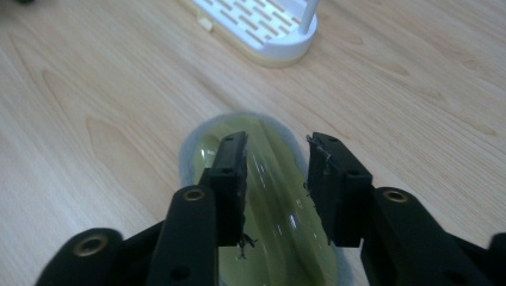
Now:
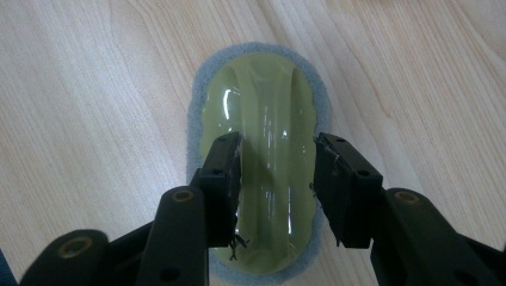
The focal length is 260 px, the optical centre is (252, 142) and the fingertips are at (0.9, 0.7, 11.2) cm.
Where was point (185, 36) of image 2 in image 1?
[160, 133]
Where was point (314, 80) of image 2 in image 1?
[278, 127]
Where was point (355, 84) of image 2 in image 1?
[310, 123]
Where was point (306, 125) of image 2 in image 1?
[287, 160]
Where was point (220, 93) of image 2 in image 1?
[204, 160]
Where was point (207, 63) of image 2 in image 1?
[185, 144]
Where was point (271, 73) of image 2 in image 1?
[243, 124]
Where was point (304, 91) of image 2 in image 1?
[274, 133]
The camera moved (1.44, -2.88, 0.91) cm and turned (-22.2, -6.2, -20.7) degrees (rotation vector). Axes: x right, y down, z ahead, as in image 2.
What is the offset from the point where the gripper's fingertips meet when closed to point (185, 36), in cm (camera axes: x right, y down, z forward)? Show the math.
Match in image 1: (160, 133)
Lens distortion: small
With the camera's turn undone = (160, 133) rotated by (22.2, 6.2, 20.7) degrees = (211, -2)
Disparity in y = -2 - 36 = -38 px
Pixels from centre = -2 - 142 = -144 px
Depth = (focal length * move down - pixels from centre * move ahead) / disparity = (260 * (-2.88) - (-144) * 0.91) / (-38) = (-748.8 - (-131.04)) / (-38) = -617.76 / (-38) = 16.3 cm
Right of the camera = (x - centre x) * depth / focal length = (185 - 252) * 16.3 / 260 = -4.2 cm
Down from the camera = (y - centre y) * depth / focal length = (36 - 142) * 16.3 / 260 = -6.6 cm
Offset = (right, down, depth) - fingertips = (-4.2, -6.6, 16.3) - (0.9, 0.7, 11.2) = (-5.1, -7.3, 5.1) cm
If I closed now, would that point be between the fingertips? no
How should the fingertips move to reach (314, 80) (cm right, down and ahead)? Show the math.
Match in image 1: (278, 127)
Lens distortion: small
With the camera's turn undone = (278, 127) rotated by (22.2, 6.2, 20.7) degrees = (334, 37)
Disparity in y = 37 - 80 = -43 px
Pixels from centre = 37 - 142 = -105 px
Depth = (focal length * move down - pixels from centre * move ahead) / disparity = (260 * (-2.88) - (-105) * 0.91) / (-43) = (-748.8 - (-95.55)) / (-43) = -653.25 / (-43) = 15.2 cm
Right of the camera = (x - centre x) * depth / focal length = (314 - 252) * 15.2 / 260 = 3.6 cm
Down from the camera = (y - centre y) * depth / focal length = (80 - 142) * 15.2 / 260 = -3.6 cm
Offset = (right, down, depth) - fingertips = (3.6, -3.6, 15.2) - (0.9, 0.7, 11.2) = (2.7, -4.3, 4.0) cm
If I closed now, would that point be between the fingertips? no
